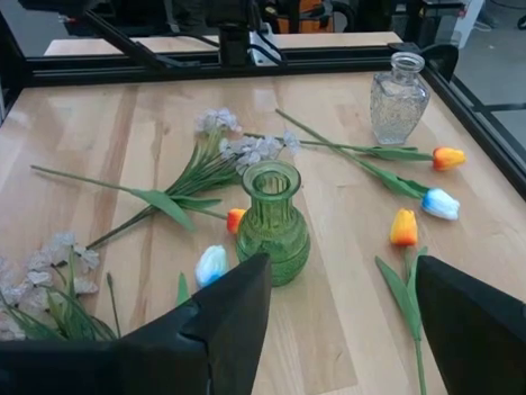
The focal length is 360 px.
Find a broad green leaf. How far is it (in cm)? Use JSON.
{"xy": [183, 281], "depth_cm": 37.7}
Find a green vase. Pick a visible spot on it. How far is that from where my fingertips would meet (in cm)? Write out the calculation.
Where the fingertips would meet: pixel (347, 266), depth ≈ 10.9 cm
Green vase: pixel (273, 235), depth ≈ 32.9 cm
Forward = object depth - fingertip depth = 32.9 - 10.9 = 22.0 cm
Right of the fingertips ≈ -4.5 cm
Down from the fingertips ≈ 1.0 cm
Distance = √(forward² + right² + down²) = √(22.0² + (-4.5)² + 1.0²) = 22.5 cm
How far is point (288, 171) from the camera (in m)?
0.313
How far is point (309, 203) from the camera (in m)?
0.467
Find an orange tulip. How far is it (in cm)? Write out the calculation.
Location: (404, 232)
Edge pixels: (404, 209), (404, 245)
Size in the image = 245 - 209 = 36 px
True size ≈ 4.1 cm
Depth = focal length · true size / size in the image = 360 · 4.1 / 36 = 41.0 cm
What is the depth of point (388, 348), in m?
0.346
